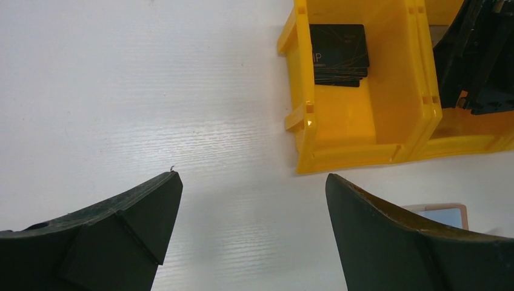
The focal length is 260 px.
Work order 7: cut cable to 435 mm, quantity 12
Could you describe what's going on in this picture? Two dark gripper fingers reach in from the bottom over a pale, whitish surface. At the upper right are yellow bins holding black items, and a small, partly hidden item with brown and pale blue areas lies near the right-hand finger.
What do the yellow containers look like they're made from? They look like they're made of plastic.
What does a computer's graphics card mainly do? It mainly renders the images and video shown on the screen.
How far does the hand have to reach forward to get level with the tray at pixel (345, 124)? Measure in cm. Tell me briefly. Still 13 cm.
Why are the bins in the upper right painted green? They aren't green; they're yellow.
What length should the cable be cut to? The cable should be cut to 435 mm.
